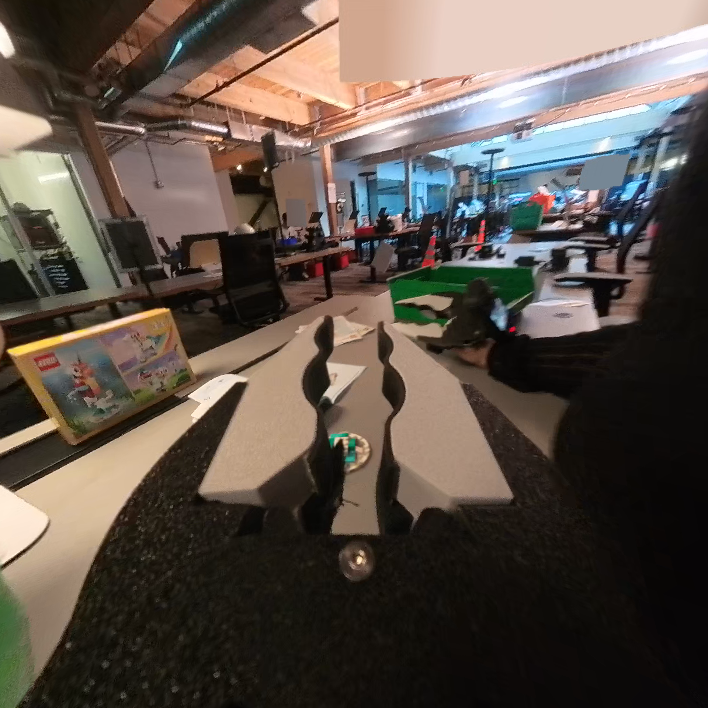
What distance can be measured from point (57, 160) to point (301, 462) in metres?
6.940

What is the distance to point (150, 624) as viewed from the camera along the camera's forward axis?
4.3cm

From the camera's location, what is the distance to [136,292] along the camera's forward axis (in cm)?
200.6

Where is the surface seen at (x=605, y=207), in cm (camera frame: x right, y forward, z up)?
(387.0, 457.4, 225.7)

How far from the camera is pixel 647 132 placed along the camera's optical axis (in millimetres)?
4511

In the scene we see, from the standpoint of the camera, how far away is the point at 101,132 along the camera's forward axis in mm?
4141

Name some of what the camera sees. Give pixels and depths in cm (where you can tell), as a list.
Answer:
- white paper [214, 387]: 43.8 cm
- green tray [460, 283]
- grey table [115, 509]
- dark sleeve [613, 421]: 17.6 cm
- yellow lego box [103, 371]: 43.6 cm

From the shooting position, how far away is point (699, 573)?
13.5 cm

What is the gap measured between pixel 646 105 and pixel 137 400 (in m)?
7.293

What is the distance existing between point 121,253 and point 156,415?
6.158 feet

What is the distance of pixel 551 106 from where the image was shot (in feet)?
15.340

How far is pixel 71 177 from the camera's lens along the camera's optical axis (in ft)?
15.237

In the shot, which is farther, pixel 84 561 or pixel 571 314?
pixel 571 314

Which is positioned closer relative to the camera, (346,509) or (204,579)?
(204,579)

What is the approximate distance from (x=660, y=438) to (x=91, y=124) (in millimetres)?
5794

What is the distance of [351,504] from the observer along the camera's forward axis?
0.289m

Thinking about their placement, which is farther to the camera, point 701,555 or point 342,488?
point 342,488

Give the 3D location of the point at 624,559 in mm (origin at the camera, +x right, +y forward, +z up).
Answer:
(147, 161, -112)
